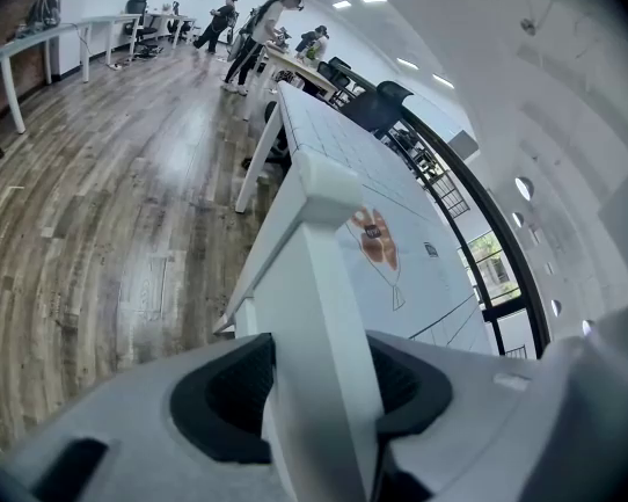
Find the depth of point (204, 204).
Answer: It's about 0.953 metres away.
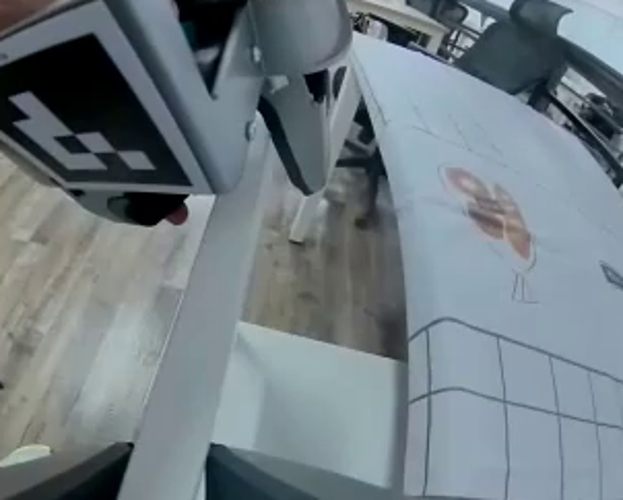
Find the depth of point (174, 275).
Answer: It's about 1.056 metres away.
